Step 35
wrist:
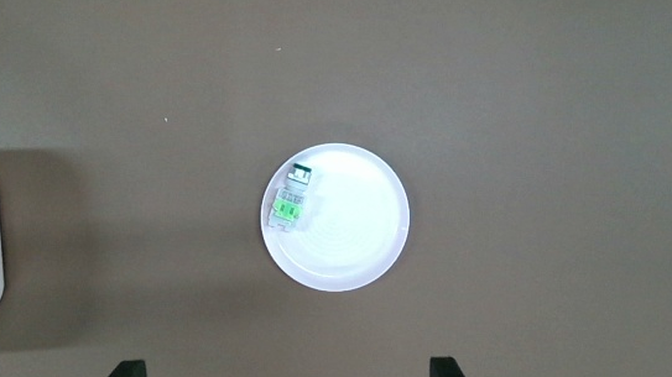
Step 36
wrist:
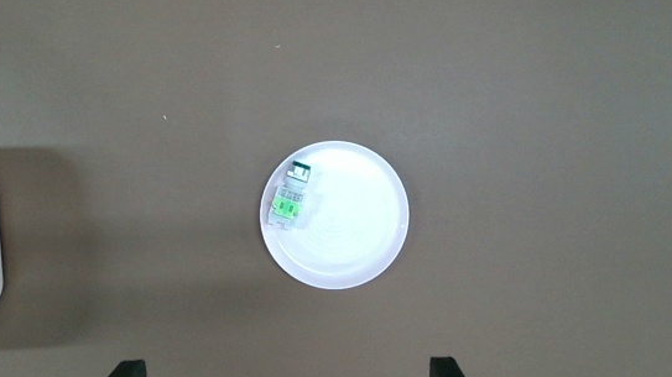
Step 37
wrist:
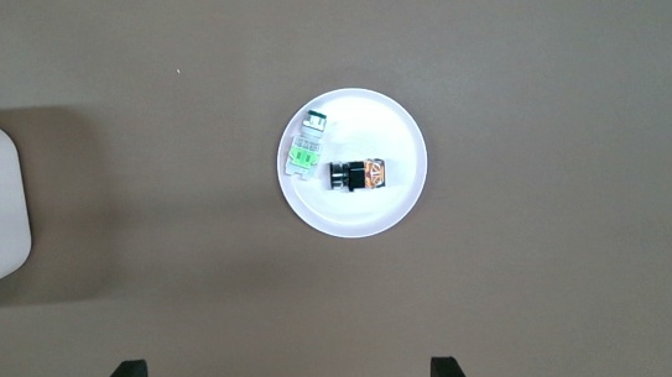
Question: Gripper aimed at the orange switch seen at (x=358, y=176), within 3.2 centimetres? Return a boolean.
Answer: False

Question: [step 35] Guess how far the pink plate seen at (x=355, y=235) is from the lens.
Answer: About 60.9 centimetres.

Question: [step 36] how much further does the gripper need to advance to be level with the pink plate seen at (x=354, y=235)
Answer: About 44.2 centimetres.

